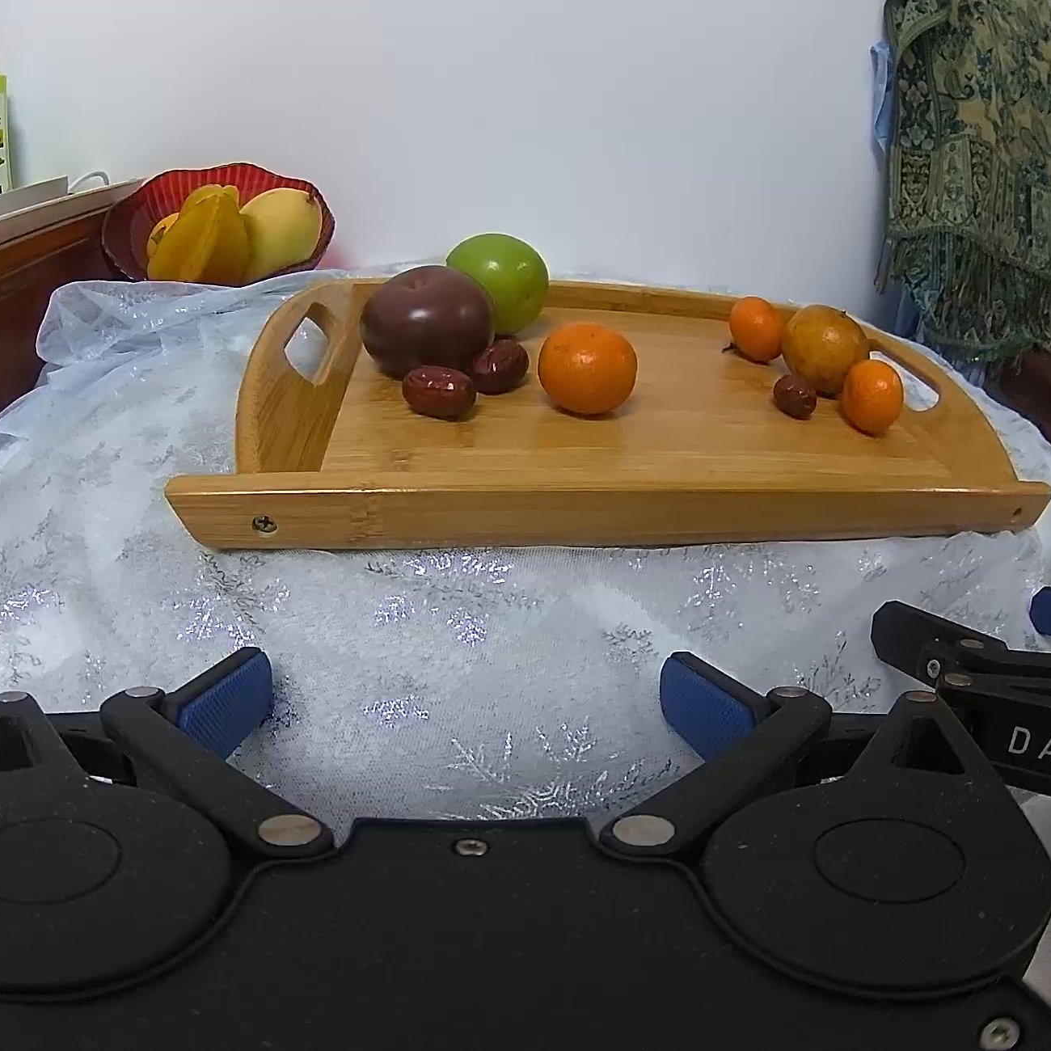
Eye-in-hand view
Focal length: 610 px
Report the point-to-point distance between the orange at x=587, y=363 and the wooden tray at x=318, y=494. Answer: Somewhere around 0.125 m.
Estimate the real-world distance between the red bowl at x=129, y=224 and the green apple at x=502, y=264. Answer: Roughly 0.387 m.
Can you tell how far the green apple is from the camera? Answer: The green apple sits about 0.302 m away.
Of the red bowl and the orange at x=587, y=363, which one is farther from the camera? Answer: I think the red bowl.
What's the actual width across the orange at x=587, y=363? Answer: Probably around 0.042 m.
